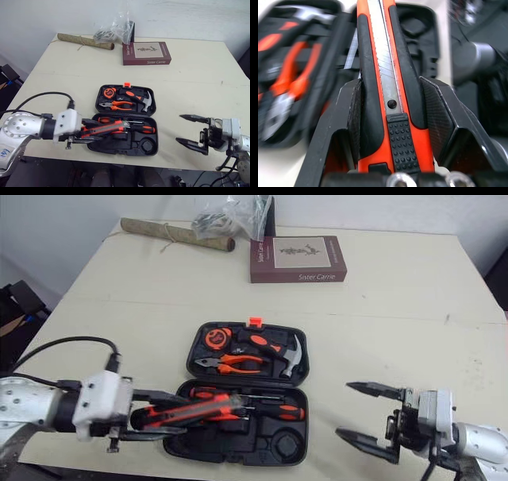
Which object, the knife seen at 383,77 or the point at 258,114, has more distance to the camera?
The point at 258,114.

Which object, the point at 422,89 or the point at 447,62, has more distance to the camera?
The point at 447,62.

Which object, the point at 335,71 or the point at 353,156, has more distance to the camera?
The point at 335,71.

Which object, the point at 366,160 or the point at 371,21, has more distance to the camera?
The point at 371,21.

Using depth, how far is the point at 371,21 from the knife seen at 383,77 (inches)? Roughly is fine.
2 inches.

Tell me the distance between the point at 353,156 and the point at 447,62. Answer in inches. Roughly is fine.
9 inches.

